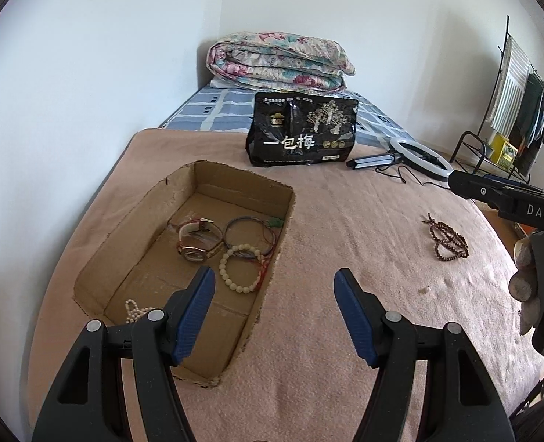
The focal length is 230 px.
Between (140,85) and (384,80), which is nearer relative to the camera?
(140,85)

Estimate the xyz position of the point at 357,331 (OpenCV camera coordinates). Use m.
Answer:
(0.032, 0.042, 0.074)

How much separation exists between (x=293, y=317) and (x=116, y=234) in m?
0.22

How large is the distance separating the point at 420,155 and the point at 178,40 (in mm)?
982

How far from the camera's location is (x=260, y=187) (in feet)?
1.04

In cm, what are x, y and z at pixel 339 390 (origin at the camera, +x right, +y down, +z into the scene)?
(6.9, 17.7, 17.8)

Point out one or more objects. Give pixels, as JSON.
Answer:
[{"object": "brown cardboard box", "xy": [286, 216]}]

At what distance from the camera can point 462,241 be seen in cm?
34.9

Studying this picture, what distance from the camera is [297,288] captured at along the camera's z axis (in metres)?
0.27

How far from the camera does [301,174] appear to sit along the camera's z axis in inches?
17.37

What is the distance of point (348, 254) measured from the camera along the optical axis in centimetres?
31.0

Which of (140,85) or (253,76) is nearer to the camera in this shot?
(140,85)

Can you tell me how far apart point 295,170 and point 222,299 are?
0.989 ft

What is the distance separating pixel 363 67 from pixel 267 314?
1.75m

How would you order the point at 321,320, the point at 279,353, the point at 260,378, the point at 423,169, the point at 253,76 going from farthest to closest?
1. the point at 253,76
2. the point at 423,169
3. the point at 321,320
4. the point at 279,353
5. the point at 260,378

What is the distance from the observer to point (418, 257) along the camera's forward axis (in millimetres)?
316

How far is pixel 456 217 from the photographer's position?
0.41m

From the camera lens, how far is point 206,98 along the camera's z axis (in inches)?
32.71
